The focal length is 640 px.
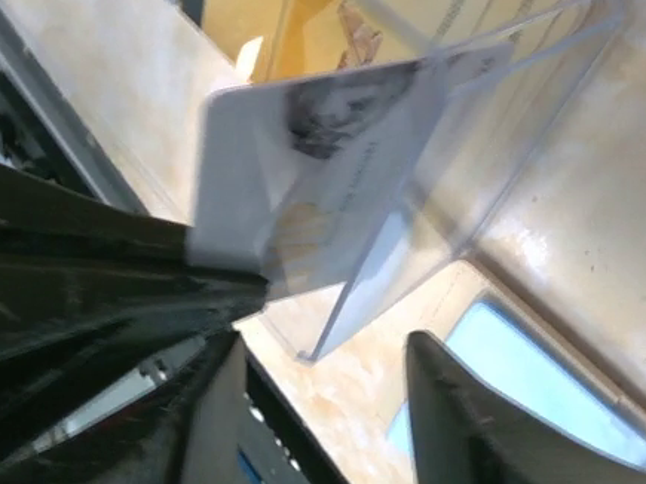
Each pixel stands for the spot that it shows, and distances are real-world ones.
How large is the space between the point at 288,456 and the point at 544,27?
27.9cm

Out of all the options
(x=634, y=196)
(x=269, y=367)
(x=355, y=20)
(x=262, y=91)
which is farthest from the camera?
(x=269, y=367)

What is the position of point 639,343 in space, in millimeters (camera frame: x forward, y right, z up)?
(160, 80, -26)

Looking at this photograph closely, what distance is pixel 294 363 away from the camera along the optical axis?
305mm

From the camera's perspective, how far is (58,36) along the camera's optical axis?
352 millimetres

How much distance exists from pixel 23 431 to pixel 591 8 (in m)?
0.144

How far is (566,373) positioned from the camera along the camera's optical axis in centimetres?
17.3

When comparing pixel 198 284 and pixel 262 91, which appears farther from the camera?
pixel 198 284

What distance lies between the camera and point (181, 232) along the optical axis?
0.421 ft

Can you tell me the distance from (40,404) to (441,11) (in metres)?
0.130

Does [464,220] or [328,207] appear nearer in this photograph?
[328,207]

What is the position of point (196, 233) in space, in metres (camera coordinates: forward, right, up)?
(0.119, -0.023, 0.001)

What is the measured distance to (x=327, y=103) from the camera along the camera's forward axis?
0.338ft

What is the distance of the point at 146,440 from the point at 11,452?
0.181 feet

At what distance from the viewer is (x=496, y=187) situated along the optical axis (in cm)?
17.4

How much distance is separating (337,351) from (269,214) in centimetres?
15.9

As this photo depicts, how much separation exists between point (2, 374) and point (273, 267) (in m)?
0.056

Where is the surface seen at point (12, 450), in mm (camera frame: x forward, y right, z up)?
(122, -59, -40)

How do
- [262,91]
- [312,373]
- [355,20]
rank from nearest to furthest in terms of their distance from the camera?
1. [262,91]
2. [355,20]
3. [312,373]

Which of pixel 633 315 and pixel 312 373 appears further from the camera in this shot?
pixel 312 373

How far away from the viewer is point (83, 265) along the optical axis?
0.110 meters

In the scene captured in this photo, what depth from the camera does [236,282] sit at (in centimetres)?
13.4

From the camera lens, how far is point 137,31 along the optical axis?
28.7 cm
